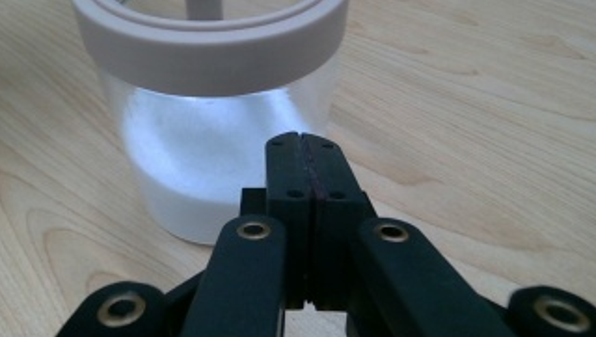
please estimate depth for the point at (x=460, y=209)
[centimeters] It's about 17.9 centimeters away.
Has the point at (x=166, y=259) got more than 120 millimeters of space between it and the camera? Yes.
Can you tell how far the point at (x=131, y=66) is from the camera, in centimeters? Its depth is about 9.5 centimeters.
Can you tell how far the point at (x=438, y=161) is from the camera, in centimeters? 19.8 centimeters from the camera.
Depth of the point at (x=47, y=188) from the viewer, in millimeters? Looks like 168 millimeters.
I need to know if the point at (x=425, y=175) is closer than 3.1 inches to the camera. No.
